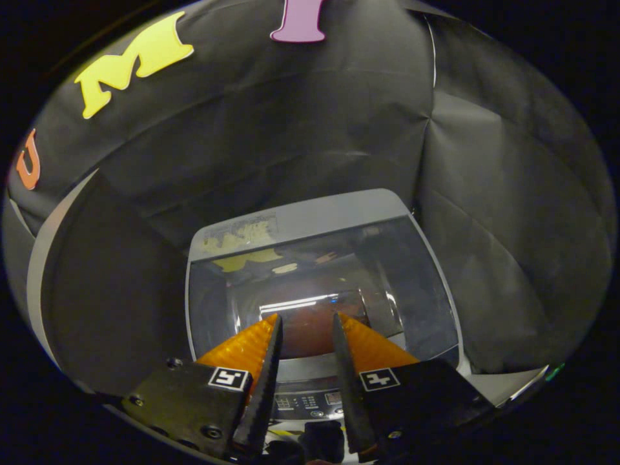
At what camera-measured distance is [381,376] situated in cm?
6.3

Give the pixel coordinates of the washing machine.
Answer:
(307, 223)

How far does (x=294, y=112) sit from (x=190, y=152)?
32.8 centimetres

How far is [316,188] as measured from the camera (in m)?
0.77

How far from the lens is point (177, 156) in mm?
478

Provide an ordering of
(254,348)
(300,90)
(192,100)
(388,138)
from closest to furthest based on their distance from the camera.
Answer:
1. (254,348)
2. (192,100)
3. (300,90)
4. (388,138)

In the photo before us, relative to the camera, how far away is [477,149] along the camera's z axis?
36.5 centimetres

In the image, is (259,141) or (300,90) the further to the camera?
(259,141)

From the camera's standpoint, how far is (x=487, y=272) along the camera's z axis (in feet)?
1.47

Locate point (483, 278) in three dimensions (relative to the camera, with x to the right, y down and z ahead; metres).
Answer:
(0.546, 0.165, 0.465)

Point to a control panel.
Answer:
[307,402]

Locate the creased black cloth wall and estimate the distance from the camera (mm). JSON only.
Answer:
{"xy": [345, 129], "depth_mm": 567}

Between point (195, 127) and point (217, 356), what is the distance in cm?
59.1

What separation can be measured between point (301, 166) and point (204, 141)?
0.34 m

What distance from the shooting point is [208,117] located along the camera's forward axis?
41.9 cm

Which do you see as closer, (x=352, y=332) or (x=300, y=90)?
(x=352, y=332)

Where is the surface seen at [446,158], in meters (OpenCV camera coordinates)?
(0.405, -0.255, 0.481)

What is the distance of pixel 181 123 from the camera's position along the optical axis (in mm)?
397

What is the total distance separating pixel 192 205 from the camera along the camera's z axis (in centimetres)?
65.0

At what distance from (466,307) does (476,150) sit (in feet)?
1.97
